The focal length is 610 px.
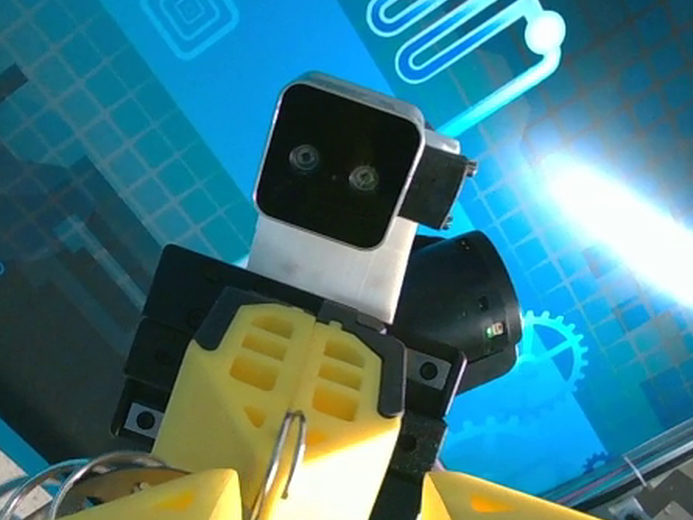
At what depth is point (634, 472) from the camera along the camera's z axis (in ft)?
2.607

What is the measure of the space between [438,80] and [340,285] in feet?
1.552

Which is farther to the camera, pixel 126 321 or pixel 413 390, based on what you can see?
pixel 126 321

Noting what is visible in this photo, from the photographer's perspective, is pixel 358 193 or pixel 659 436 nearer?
pixel 358 193

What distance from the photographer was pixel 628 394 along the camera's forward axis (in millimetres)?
784

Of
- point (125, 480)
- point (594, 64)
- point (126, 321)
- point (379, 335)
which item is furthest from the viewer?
point (126, 321)

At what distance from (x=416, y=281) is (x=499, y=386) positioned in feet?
1.805

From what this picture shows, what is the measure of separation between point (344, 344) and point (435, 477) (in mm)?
71

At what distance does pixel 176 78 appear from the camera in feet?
1.981

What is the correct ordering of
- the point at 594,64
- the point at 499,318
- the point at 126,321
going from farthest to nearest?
the point at 126,321 → the point at 594,64 → the point at 499,318

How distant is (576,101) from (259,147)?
33.4 centimetres

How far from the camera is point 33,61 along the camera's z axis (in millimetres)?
587

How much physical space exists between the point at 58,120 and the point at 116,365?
288 mm

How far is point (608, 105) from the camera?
0.647 meters

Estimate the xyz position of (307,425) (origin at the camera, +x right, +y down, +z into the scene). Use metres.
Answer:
(-0.008, 0.033, 0.119)

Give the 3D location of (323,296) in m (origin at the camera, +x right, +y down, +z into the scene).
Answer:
(-0.008, 0.012, 0.202)

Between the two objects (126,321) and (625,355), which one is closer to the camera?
(126,321)

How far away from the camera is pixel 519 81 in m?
0.631

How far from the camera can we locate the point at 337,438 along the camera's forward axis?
0.392 feet

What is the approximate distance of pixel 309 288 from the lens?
0.659ft

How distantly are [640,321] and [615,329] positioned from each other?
0.102 feet

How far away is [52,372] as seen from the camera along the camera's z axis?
0.708m

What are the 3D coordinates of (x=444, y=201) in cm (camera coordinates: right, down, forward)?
(3.0, -1.8, 18.7)
